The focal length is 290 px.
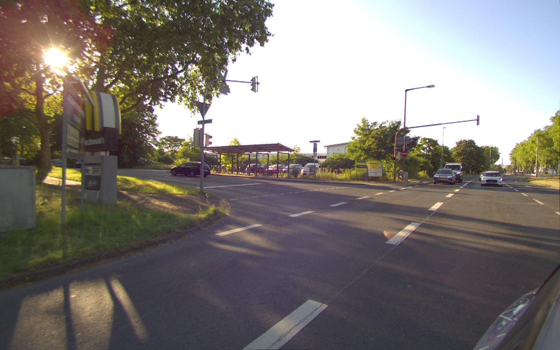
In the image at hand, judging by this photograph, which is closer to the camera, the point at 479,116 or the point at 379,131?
the point at 479,116

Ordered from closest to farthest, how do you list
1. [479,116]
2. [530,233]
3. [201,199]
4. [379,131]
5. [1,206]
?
[1,206]
[530,233]
[201,199]
[479,116]
[379,131]

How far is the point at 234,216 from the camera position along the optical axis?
28.8 ft

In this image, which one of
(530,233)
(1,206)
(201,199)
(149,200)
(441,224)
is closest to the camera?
(1,206)

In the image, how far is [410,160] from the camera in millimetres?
39687

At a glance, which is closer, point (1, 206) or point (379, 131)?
point (1, 206)

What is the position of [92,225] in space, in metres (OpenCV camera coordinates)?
(-3.89, 1.08, 6.11)

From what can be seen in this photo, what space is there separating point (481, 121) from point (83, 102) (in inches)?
1150

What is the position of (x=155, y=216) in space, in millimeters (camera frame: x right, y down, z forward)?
(-3047, 1088, 7285)

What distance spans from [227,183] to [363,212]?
1319cm

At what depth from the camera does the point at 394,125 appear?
3256cm

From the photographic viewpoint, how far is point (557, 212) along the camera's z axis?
32.8ft

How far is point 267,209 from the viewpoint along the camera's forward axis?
1031cm

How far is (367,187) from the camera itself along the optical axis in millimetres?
20573

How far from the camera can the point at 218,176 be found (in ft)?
92.5

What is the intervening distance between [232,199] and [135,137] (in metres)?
42.1

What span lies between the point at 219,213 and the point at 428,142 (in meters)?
66.1

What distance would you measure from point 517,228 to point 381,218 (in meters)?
3.25

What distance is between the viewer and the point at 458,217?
8.88 meters

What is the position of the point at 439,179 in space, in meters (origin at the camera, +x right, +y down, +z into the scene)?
(17.55, 0.80, 31.14)

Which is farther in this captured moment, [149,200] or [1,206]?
[149,200]

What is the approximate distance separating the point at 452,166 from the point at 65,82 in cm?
4210

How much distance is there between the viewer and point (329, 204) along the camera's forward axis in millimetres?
11433
